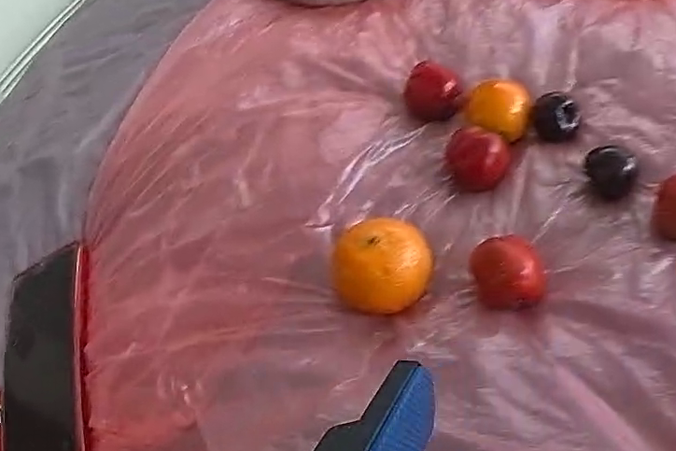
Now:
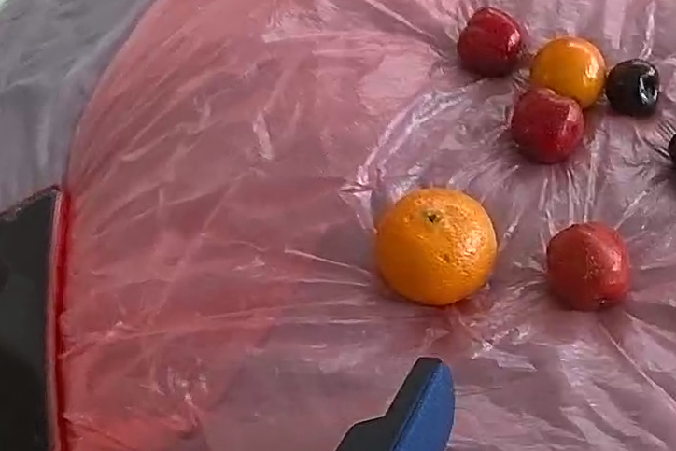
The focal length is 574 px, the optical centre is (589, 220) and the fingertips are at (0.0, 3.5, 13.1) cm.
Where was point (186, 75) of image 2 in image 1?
[177, 142]
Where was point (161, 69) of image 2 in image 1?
[157, 138]
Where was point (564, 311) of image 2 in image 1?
[489, 311]
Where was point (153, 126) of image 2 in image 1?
[153, 186]
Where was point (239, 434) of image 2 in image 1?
[227, 424]
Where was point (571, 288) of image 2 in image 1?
[490, 291]
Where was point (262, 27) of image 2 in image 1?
[238, 96]
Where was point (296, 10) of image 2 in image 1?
[266, 80]
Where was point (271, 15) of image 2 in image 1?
[245, 85]
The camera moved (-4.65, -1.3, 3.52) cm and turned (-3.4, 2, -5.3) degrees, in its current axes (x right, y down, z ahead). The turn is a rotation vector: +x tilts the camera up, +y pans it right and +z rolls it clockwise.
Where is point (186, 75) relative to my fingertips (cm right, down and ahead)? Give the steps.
Same point in image 1: (177, 142)
Lens distortion: too large to triangulate
Depth by eye ≈ 22.7 cm
Right of the camera ≈ -20.1 cm
Down from the camera ≈ -7.2 cm
From the fingertips = (right, down, depth) - fingertips = (-20.1, -7.2, 22.7) - (0.0, 3.5, 13.1) = (-20.1, -10.7, 9.6) cm
Would closing now pinch that exact spot? no
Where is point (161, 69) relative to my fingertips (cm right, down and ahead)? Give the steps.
Same point in image 1: (157, 138)
Lens distortion: too large to triangulate
Depth by eye ≈ 22.9 cm
Right of the camera ≈ -22.2 cm
Down from the camera ≈ -7.8 cm
From the fingertips = (right, down, depth) - fingertips = (-22.2, -7.8, 22.9) - (0.0, 3.5, 13.1) = (-22.2, -11.3, 9.8) cm
Would closing now pinch that exact spot? no
